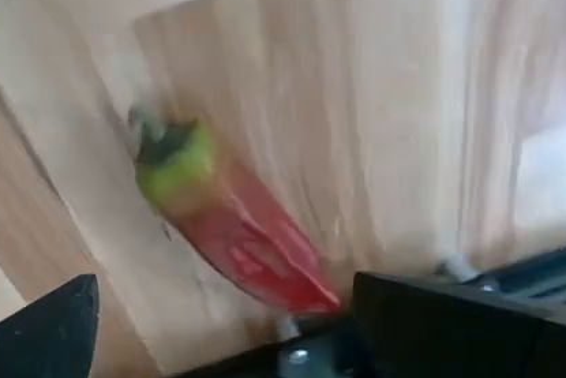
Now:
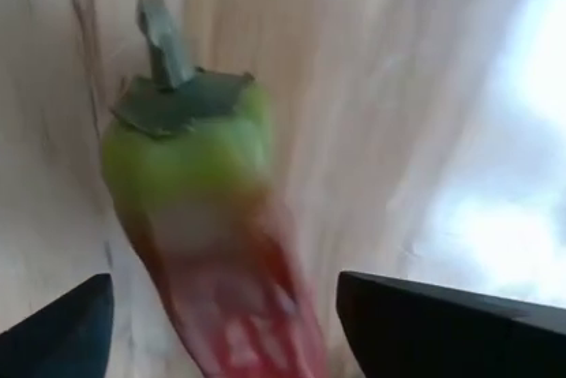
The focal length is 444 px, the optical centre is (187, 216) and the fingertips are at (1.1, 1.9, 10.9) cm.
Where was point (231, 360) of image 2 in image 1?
[246, 272]
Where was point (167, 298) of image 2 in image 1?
[198, 249]
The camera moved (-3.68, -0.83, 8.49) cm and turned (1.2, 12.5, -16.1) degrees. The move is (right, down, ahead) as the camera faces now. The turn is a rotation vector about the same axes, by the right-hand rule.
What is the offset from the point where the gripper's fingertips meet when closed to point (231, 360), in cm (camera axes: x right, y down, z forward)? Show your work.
Match in image 1: (246, 272)
Lens distortion: small
Without the rotation = (246, 272) rotated by (-1.2, -12.5, 16.1) degrees = (131, 282)
Shift in x = 131 − 231 = -100 px
Pixels from centre = 131 − 187 = -56 px
Depth = (focal length × move right − pixels from centre × move ahead) ÷ shift = (444 × (-3.68) − (-56) × 8.49) ÷ (-100) = (-1633.92 − (-475.44)) ÷ (-100) = -1158.48 ÷ (-100) = 11.6 cm
Right of the camera = (x − centre x) × depth ÷ focal length = (231 − 187) × 11.6 ÷ 444 = 1.1 cm
Down from the camera = (y − centre y) × depth ÷ focal length = (360 − 216) × 11.6 ÷ 444 = 3.8 cm
Offset = (right, down, depth) − fingertips = (1.1, 3.8, 11.6) − (1.1, 1.9, 10.9) = (0.0, 1.9, 0.7) cm
Between the fingers? no
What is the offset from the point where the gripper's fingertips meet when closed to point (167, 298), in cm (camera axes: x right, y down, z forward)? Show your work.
Match in image 1: (198, 249)
Lens distortion: small
Without the rotation = (198, 249) rotated by (-1.2, -12.5, 16.1) degrees = (90, 247)
Shift in x = 90 − 167 = -77 px
Pixels from centre = 90 − 187 = -97 px
Depth = (focal length × move right − pixels from centre × move ahead) ÷ shift = (444 × (-3.68) − (-97) × 8.49) ÷ (-77) = (-1633.92 − (-823.53)) ÷ (-77) = -810.39 ÷ (-77) = 10.5 cm
Right of the camera = (x − centre x) × depth ÷ focal length = (167 − 187) × 10.5 ÷ 444 = -0.5 cm
Down from the camera = (y − centre y) × depth ÷ focal length = (298 − 216) × 10.5 ÷ 444 = 1.9 cm
Offset = (right, down, depth) − fingertips = (-0.5, 1.9, 10.5) − (1.1, 1.9, 10.9) = (-1.6, 0.0, -0.4) cm
Between the fingers? yes
